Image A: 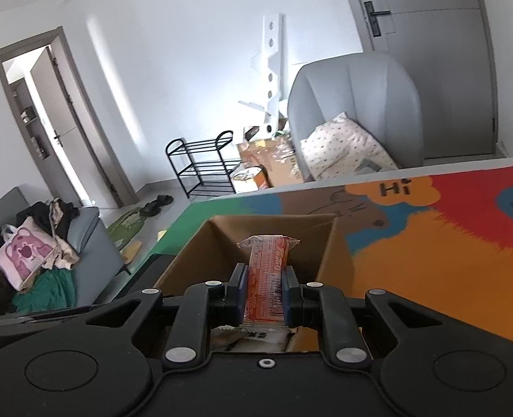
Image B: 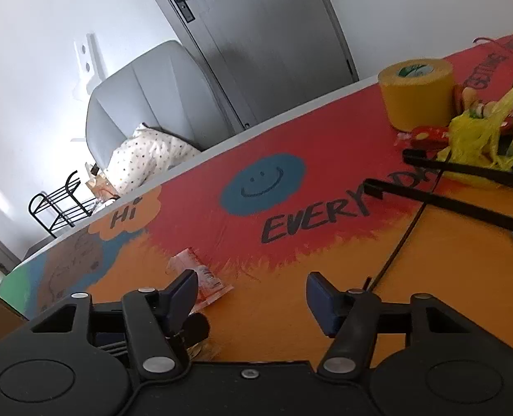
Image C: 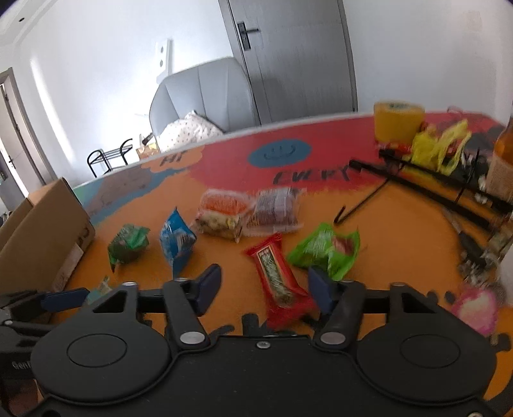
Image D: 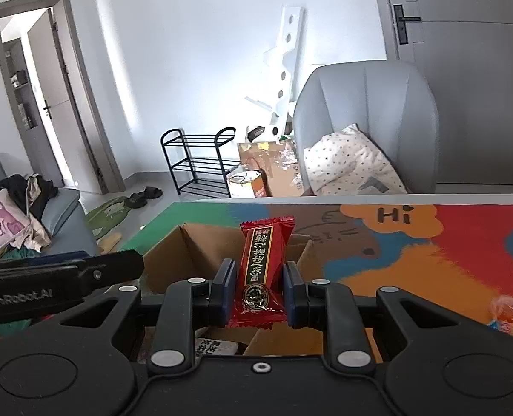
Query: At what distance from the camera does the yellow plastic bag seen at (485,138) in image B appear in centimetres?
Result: 18.1 cm
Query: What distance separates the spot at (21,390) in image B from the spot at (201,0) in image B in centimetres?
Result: 186.3 cm
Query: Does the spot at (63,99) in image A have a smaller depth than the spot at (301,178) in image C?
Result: No
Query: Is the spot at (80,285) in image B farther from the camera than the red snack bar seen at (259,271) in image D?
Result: Yes
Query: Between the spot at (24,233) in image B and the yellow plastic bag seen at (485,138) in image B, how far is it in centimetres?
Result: 324.4 cm
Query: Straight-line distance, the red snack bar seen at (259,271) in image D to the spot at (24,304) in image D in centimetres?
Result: 10.2 cm
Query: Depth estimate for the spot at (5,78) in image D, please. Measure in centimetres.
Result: 173.5 cm
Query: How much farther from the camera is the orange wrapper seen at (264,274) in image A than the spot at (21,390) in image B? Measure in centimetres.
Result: 10.0 cm
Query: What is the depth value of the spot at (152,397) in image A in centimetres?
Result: 4.4 cm
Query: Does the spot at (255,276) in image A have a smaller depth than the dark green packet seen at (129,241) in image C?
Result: Yes
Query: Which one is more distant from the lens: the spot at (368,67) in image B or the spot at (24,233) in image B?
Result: The spot at (24,233) in image B
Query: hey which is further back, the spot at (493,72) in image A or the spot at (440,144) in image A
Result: The spot at (440,144) in image A
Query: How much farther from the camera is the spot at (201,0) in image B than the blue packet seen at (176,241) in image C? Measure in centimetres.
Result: 123.0 cm
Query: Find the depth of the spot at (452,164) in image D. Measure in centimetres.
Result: 172.9 cm
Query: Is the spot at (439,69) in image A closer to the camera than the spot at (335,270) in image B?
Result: No
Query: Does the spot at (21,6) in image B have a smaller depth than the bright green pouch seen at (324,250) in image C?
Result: No
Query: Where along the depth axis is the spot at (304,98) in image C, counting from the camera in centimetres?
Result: 174.4 cm
